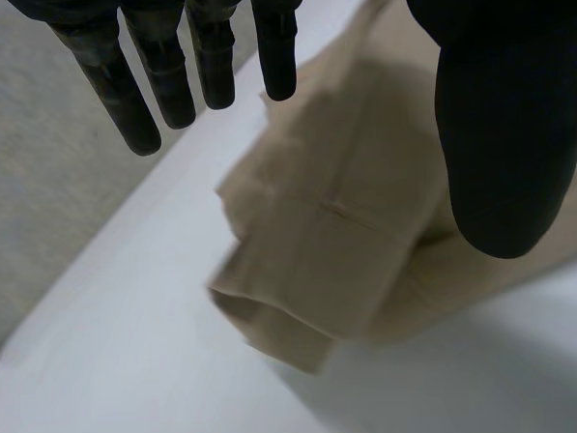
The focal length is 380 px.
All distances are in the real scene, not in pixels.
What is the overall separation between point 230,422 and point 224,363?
0.036 meters

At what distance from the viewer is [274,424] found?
0.165 m

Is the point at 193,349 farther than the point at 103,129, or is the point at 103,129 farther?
the point at 103,129

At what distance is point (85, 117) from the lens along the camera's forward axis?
1.848ft

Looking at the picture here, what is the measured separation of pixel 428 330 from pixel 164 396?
6.42 inches

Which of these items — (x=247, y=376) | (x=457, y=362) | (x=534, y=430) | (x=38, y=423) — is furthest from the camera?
(x=38, y=423)

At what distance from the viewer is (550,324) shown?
0.413 feet

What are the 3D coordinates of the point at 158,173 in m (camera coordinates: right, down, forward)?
(-0.201, -0.067, 0.587)

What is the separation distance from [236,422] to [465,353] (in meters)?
0.108

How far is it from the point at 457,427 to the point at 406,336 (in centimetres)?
3.7

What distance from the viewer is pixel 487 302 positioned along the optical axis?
14.4 cm

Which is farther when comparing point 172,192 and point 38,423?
point 172,192

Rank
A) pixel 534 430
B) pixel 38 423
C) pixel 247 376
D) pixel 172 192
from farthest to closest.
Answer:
1. pixel 172 192
2. pixel 38 423
3. pixel 247 376
4. pixel 534 430

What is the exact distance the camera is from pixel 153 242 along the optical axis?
414mm

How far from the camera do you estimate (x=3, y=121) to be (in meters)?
0.514

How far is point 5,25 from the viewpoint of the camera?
0.494 metres

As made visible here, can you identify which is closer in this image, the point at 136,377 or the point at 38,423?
the point at 136,377

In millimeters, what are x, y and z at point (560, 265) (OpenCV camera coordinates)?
(97, 17, 135)

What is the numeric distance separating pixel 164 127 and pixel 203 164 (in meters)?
0.205

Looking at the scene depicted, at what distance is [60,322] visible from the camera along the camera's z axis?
451 mm

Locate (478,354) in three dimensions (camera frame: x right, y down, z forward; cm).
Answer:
(6.8, 4.9, 13.4)

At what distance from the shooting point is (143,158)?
2.031ft

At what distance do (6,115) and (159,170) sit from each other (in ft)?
0.701
